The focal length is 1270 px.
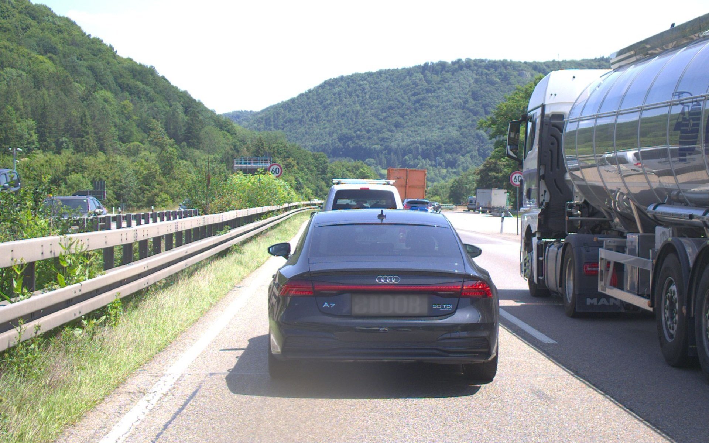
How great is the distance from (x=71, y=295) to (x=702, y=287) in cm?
537

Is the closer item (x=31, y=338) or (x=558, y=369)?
(x=31, y=338)

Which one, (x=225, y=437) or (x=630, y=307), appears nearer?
(x=225, y=437)

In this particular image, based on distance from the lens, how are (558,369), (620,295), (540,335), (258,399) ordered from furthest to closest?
(620,295), (540,335), (558,369), (258,399)

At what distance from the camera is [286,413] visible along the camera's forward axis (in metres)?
8.95

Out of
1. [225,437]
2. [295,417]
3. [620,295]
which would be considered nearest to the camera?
[225,437]

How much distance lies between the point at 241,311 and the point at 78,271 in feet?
14.9

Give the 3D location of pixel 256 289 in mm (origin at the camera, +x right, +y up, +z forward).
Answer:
(-1545, -1163, 20319)

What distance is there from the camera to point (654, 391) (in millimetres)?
10164

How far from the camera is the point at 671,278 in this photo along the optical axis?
13529mm

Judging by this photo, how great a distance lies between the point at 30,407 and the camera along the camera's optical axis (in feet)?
26.6

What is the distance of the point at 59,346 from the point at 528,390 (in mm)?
3879

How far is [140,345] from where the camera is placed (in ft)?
39.0

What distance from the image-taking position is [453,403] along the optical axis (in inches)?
369

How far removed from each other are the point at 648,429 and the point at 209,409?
9.98ft

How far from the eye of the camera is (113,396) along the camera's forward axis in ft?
30.7

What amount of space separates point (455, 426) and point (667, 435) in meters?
1.38

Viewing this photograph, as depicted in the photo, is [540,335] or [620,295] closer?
[540,335]

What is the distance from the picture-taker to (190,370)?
36.5ft

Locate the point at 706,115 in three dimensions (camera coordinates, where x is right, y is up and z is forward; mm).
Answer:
(3166, 900, 11317)

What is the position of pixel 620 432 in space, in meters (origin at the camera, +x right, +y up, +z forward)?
(1.76, -1.41, 8.32)

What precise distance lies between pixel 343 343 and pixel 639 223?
26.6 feet

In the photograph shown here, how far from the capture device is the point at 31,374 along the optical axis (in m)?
8.97
